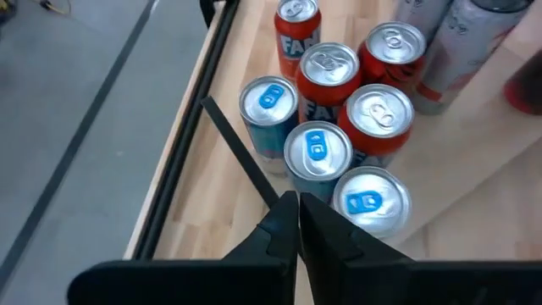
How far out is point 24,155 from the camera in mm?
1489

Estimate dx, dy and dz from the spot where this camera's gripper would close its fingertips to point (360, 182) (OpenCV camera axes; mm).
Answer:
(54, 1, 92)

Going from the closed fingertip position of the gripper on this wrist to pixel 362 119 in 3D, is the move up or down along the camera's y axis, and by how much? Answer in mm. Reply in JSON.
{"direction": "up", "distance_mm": 49}

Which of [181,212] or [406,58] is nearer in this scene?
[406,58]

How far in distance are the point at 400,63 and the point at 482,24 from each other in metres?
0.071

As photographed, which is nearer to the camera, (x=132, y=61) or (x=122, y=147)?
(x=122, y=147)

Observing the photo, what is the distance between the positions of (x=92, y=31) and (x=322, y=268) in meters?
2.289

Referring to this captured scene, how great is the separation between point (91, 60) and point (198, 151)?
174.3 cm

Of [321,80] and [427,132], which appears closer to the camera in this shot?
[321,80]

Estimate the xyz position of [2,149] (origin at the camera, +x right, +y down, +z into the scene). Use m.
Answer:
(-1.519, -0.031, 1.522)

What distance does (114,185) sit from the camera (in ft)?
4.428

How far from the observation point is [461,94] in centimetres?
36.8

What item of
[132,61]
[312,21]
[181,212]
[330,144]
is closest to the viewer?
[330,144]

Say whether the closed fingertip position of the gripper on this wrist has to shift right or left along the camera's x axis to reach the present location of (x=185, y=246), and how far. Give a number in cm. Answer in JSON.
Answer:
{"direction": "left", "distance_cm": 13.0}

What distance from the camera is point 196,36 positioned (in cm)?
167.2

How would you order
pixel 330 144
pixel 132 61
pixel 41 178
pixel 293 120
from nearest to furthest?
pixel 330 144, pixel 293 120, pixel 41 178, pixel 132 61

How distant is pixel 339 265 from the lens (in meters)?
0.060

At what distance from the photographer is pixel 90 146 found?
1.456 m

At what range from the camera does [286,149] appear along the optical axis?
0.215m

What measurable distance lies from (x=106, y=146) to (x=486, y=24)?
161.5 cm

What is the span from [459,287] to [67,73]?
2174mm

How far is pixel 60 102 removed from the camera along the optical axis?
63.10 inches

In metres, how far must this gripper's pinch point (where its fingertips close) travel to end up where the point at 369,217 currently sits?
0.101

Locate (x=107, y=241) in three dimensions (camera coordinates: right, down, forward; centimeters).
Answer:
(-76.0, 39.7, 124.4)

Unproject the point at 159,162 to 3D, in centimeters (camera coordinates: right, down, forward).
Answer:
(-17.5, 1.1, 42.0)

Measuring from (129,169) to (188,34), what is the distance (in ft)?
2.950

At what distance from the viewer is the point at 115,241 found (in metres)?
1.238
